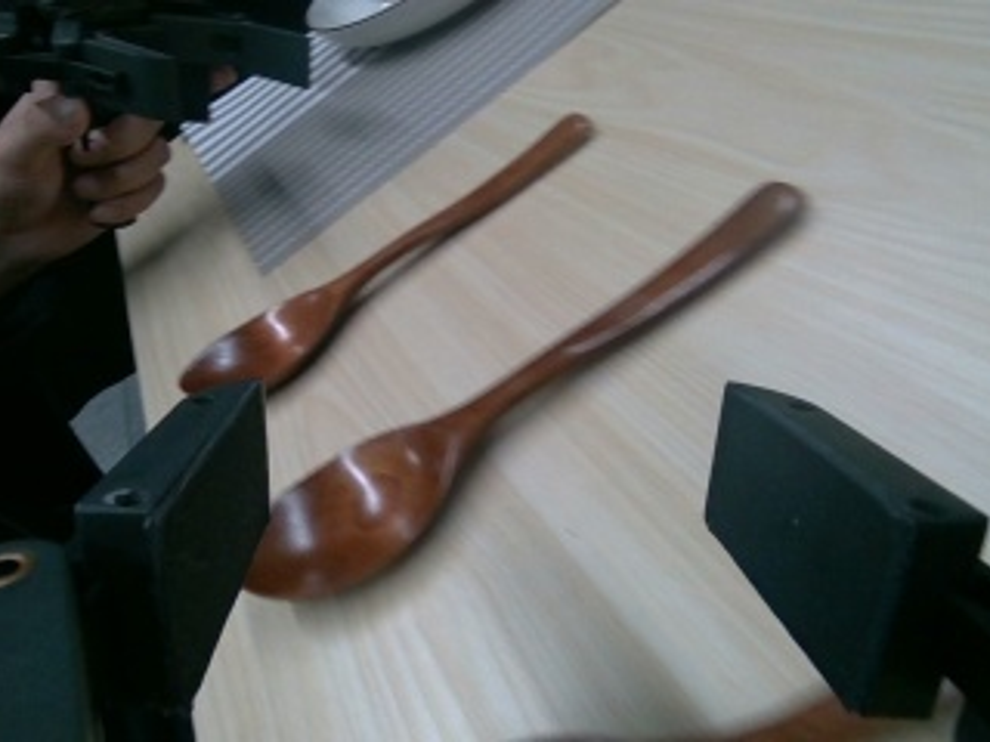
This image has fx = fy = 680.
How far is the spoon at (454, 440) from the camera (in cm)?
18.3
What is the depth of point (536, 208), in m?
0.246
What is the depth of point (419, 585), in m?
0.170
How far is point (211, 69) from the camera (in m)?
0.337
